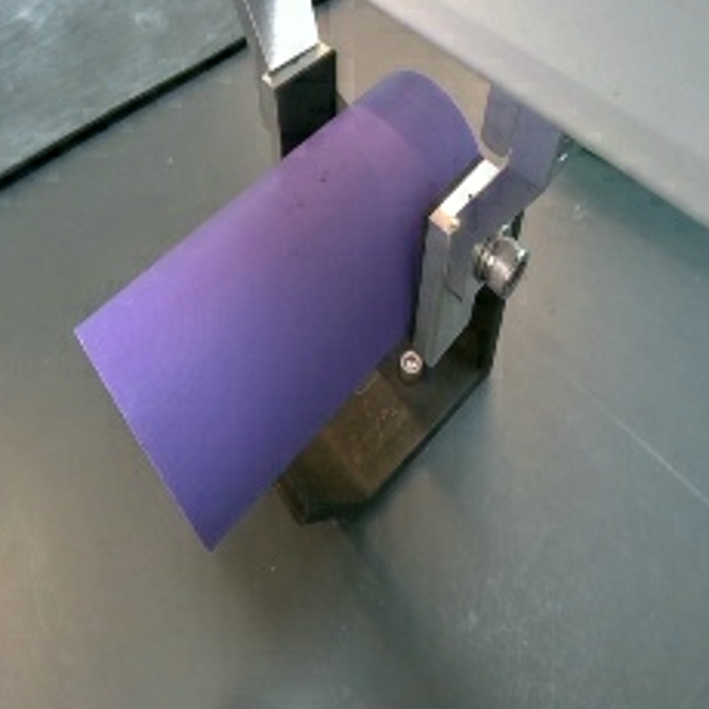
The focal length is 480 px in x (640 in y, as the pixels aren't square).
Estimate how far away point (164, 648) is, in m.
0.178
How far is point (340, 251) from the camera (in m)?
0.118
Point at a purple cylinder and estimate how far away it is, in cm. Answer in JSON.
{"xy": [229, 352], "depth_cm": 10.9}
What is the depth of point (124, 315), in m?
0.110
